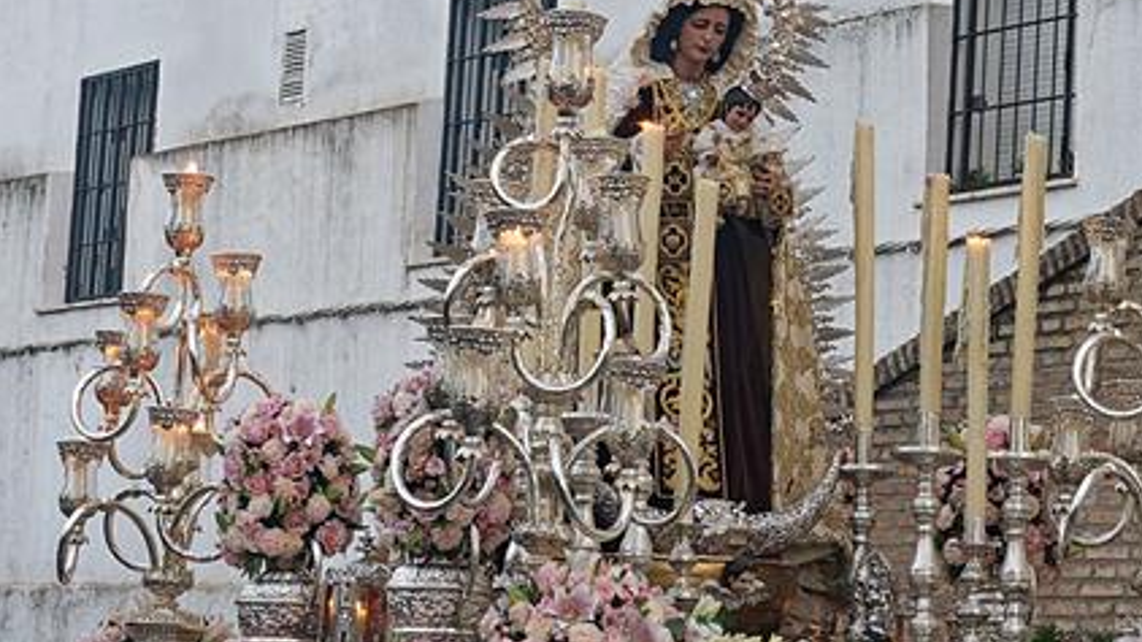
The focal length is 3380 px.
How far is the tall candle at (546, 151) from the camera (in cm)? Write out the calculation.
Edges: (546, 97), (541, 196)
True size ≈ 31.7 cm
Size in pixels = √((546 - 541)² + (196 - 97)²) = 99 px
Distance = focal length · true size / size in pixels = 3380 · 31.7 / 99 = 1082.3 cm
